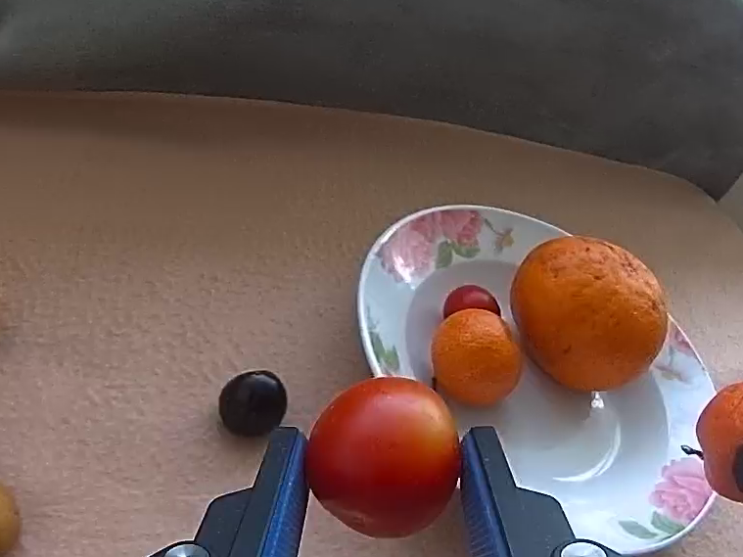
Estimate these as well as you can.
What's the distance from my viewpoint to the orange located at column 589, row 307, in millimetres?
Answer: about 228 mm
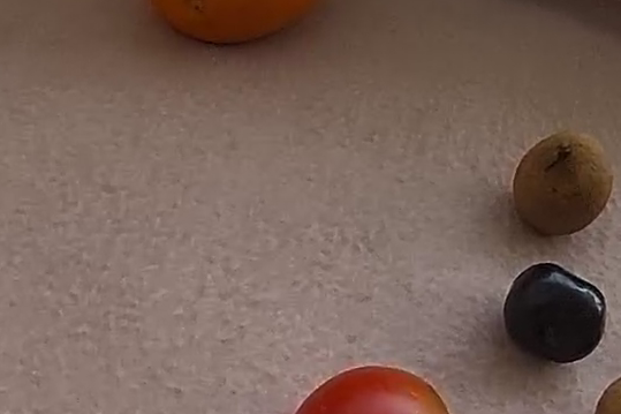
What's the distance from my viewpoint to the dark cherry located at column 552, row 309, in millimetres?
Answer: about 159 mm
